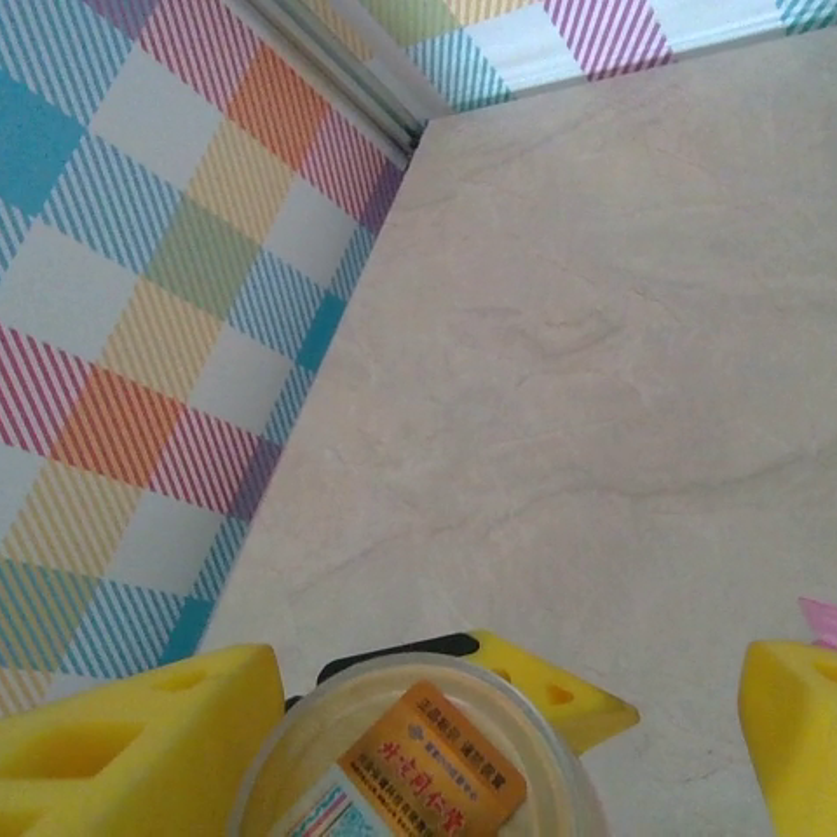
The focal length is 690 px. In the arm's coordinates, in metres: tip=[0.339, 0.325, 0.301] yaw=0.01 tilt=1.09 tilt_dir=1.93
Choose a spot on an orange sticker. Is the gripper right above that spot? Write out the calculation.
Orange sticker: at (435, 780)
Going straight down, the gripper lands at: (513, 679)
Offset right in the picture ≈ -0.005 m
Offset up in the picture ≈ -0.012 m
Picture right, in the arm's axes = (cos(yaw), sin(yaw)) = (cos(0.01), sin(0.01)) = (1.000, 0.010)
Picture up, in the arm's axes = (-sin(yaw), cos(yaw)) = (-0.010, 1.000)
Move = offset right × picture right + offset up × picture up = -0.005 × (1.000, 0.010) + (-0.012) × (-0.010, 1.000) = (-0.005, -0.012) m
New position = tip + move = (0.339, 0.325) + (-0.005, -0.012) = (0.334, 0.313) m
Distance to move = √((-0.005)² + (-0.012)²) = 0.013 m
Lined up (within 0.02 m)? 0.013 < 0.02, so yes
